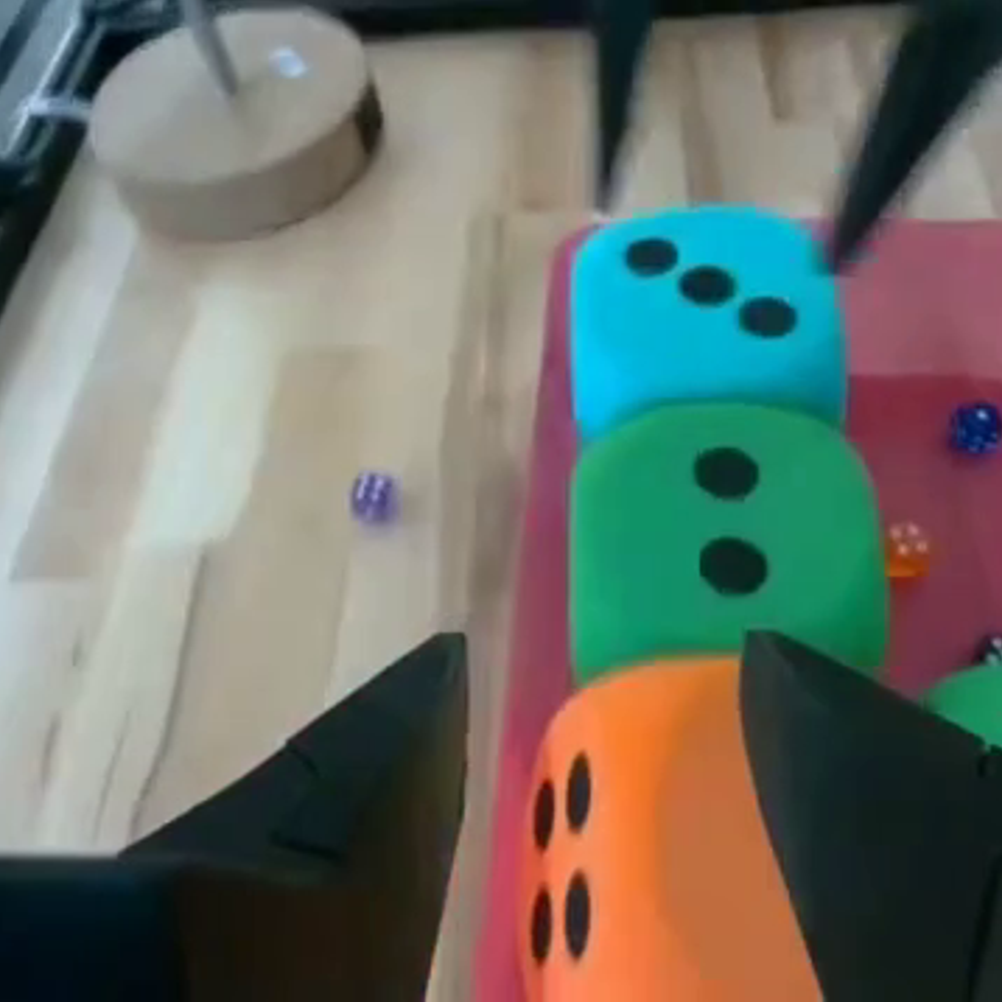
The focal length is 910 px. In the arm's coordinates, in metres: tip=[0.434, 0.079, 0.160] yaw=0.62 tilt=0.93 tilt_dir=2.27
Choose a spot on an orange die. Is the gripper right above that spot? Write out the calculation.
Orange die: pixel (653, 899)
Spot straight below the gripper: (626, 826)
Gap right in the picture ≈ 0.004 m
Gap up in the picture ≈ -0.014 m
Picture right, in the arm's axes = (cos(yaw), sin(yaw)) = (cos(0.62), sin(0.62)) = (0.814, 0.581)
Picture up, in the arm's axes = (-sin(yaw), cos(yaw)) = (-0.581, 0.814)
Move = gap right × picture right + gap up × picture up = 0.004 × (0.814, 0.581) + (-0.014) × (-0.581, 0.814) = (0.011, -0.009) m
Target = tip + move = (0.434, 0.079) + (0.011, -0.009) = (0.445, 0.070) m
Distance to move = √(0.011² + (-0.009)²) = 0.014 m
Lined up (within 0.02 m)? 0.014 < 0.02, so yes
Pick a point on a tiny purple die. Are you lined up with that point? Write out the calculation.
Tiny purple die: pixel (373, 485)
Spot straight below the gripper: (626, 826)
Gap right in the picture ≈ -0.085 m
Gap up in the picture ≈ 0.143 m
Picture right, in the arm's axes = (cos(yaw), sin(yaw)) = (cos(0.62), sin(0.62)) = (0.814, 0.581)
Picture up, in the arm's axes = (-sin(yaw), cos(yaw)) = (-0.581, 0.814)
Move = gap right × picture right + gap up × picture up = -0.085 × (0.814, 0.581) + 0.143 × (-0.581, 0.814) = (-0.152, 0.067) m
Target = tip + move = (0.434, 0.079) + (-0.152, 0.067) = (0.282, 0.146) m
Distance to move = √((-0.152)² + 0.067²) = 0.166 m
Lined up (within 0.02 m)? 0.166 ≥ 0.02, so no
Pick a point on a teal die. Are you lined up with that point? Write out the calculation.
Teal die: pixel (703, 289)
Spot straight below the gripper: (626, 826)
Gap right in the picture ≈ 0.032 m
Gap up in the picture ≈ 0.159 m
Picture right, in the arm's axes = (cos(yaw), sin(yaw)) = (cos(0.62), sin(0.62)) = (0.814, 0.581)
Picture up, in the arm's axes = (-sin(yaw), cos(yaw)) = (-0.581, 0.814)
Move = gap right × picture right + gap up × picture up = 0.032 × (0.814, 0.581) + 0.159 × (-0.581, 0.814) = (-0.066, 0.148) m
Target = tip + move = (0.434, 0.079) + (-0.066, 0.148) = (0.368, 0.227) m
Distance to move = √((-0.066)² + 0.148²) = 0.162 m
Lined up (within 0.02 m)? 0.162 ≥ 0.02, so no
